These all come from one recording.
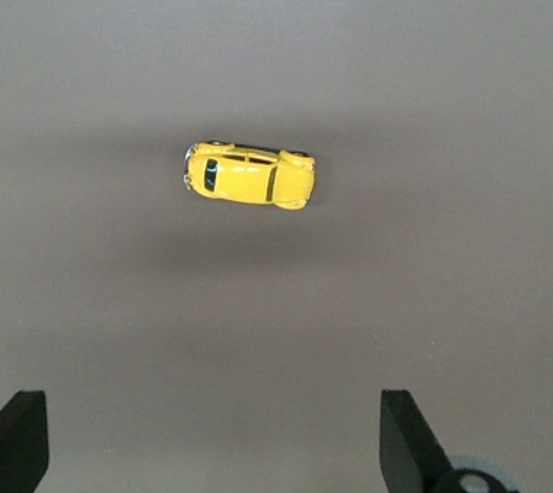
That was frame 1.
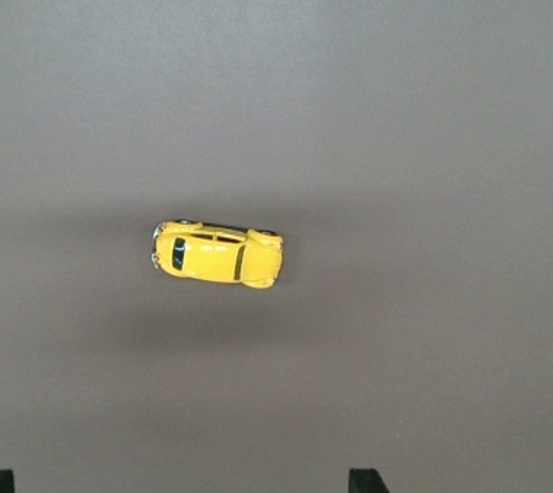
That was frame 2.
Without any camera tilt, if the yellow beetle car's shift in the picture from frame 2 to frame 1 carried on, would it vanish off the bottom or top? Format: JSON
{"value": "top"}

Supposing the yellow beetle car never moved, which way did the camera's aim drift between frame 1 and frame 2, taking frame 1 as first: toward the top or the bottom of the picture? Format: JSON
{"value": "the top"}

